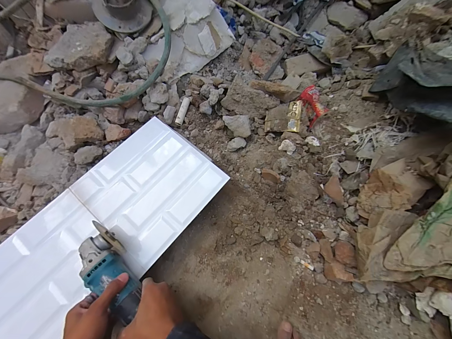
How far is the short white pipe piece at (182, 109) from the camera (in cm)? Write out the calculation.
Endpoints: (188, 97), (177, 125)
Real span ≈ 9.6 cm
Span in the image = √((188 − 177)² + (125 − 97)²) = 30 px
Focal length ≈ 200 px
Distance = focal length × real span ÷ span in the image = 200 × 9.6 ÷ 30 = 64.0 cm
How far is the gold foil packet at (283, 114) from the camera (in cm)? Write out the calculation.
Endpoints: (265, 116), (301, 116)
Real span ≈ 10.3 cm
Span in the image = 301 − 265 = 36 px
Distance = focal length × real span ÷ span in the image = 200 × 10.3 ÷ 36 = 57.2 cm
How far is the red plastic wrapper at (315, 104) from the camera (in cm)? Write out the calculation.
Endpoints: (314, 85), (309, 129)
Real span ≈ 12.5 cm
Span in the image = √((314 − 309)² + (129 − 85)²) = 44 px
Distance = focal length × real span ÷ span in the image = 200 × 12.5 ÷ 44 = 56.8 cm
